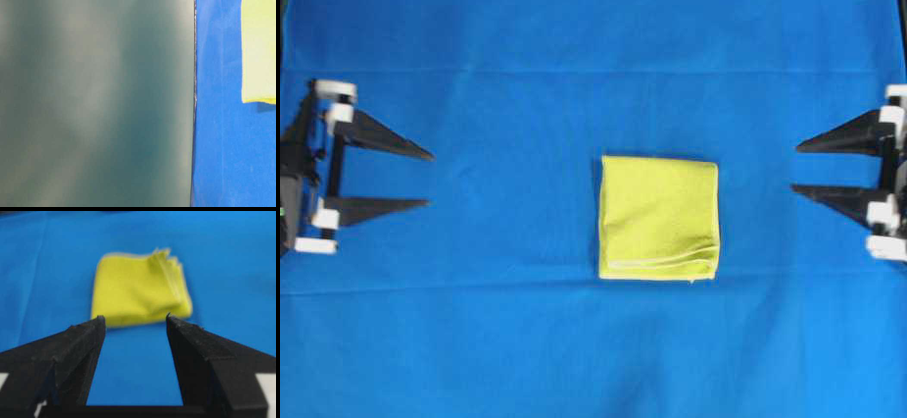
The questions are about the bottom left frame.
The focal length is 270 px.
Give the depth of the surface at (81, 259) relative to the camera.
53.0 cm

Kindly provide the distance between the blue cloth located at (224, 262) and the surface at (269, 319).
13.4 cm

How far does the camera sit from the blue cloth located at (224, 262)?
47.9 cm

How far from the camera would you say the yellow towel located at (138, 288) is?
44.8 cm

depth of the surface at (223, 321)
40.1 cm

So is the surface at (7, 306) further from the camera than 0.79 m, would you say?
no

